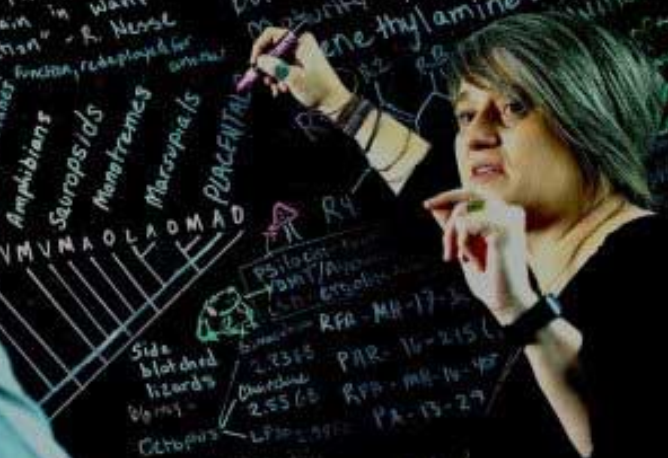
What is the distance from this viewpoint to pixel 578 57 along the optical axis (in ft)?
9.04

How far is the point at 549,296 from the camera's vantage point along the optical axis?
2.22 metres

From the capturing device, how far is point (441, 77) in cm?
326

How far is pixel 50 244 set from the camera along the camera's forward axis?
10.1 feet

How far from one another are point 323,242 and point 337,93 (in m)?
0.37

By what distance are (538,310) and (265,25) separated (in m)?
1.29

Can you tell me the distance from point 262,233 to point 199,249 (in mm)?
164

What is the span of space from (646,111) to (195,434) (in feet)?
4.26

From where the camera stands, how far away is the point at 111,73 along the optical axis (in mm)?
3114

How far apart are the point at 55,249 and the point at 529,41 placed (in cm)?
123

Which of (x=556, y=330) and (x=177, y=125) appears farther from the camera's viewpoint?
(x=177, y=125)

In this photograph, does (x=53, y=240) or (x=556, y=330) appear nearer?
(x=556, y=330)

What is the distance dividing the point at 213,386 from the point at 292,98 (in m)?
0.75

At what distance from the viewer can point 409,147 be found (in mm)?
3169

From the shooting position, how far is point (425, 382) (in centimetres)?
321

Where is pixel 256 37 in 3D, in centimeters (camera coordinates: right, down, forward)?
(-20, -49, 319)

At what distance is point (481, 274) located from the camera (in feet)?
7.44

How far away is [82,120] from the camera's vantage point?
10.2 feet

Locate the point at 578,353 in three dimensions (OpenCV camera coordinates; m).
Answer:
(0.42, 0.22, 2.26)

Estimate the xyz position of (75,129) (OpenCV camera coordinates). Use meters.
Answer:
(-0.64, -0.25, 3.09)

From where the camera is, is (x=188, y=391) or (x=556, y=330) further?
(x=188, y=391)
